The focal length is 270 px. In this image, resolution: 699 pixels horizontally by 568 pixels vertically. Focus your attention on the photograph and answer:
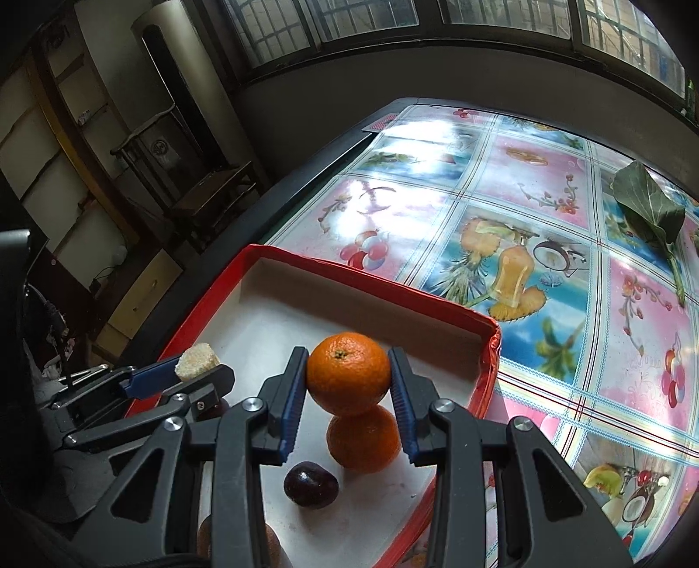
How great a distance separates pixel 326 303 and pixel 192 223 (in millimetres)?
1168

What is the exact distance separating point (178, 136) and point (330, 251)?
4.859ft

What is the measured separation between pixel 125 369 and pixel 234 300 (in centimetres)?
10.8

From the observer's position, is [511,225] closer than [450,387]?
No

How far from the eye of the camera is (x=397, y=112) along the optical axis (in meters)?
0.379

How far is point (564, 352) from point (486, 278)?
0.075 meters

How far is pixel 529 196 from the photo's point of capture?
0.201 meters

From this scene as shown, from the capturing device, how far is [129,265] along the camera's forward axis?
4.244ft

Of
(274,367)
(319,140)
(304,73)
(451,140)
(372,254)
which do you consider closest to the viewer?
(274,367)

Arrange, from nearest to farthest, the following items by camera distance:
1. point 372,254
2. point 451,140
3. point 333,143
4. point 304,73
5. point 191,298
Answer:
1. point 372,254
2. point 191,298
3. point 451,140
4. point 333,143
5. point 304,73

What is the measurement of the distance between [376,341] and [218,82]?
179.5 centimetres

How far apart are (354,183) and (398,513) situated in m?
0.290

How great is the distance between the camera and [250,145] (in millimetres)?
1533

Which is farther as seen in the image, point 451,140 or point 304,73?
point 304,73

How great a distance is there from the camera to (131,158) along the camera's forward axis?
91.9 cm

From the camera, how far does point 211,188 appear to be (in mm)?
1106

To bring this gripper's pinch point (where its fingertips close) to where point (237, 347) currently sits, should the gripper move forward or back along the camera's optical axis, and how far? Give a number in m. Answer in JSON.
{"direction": "forward", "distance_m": 0.057}

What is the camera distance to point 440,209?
0.721 ft

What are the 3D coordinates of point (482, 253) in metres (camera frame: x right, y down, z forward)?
(0.101, -0.026, 0.181)

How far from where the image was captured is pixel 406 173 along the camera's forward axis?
0.266m

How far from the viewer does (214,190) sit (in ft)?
3.535

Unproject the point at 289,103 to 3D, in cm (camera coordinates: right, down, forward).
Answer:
(-31.3, -101.4, 120.6)

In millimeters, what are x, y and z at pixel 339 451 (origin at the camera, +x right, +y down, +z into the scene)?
(-3, 74, 105)

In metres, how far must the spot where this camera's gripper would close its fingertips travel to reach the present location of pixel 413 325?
0.049

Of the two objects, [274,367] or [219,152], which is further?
[219,152]

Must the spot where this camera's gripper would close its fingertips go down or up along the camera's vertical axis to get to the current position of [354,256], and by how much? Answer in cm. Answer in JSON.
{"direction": "up", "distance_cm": 6.1}

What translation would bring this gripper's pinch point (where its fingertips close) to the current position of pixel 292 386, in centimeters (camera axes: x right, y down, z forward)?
(-2.0, -0.2, -4.0)
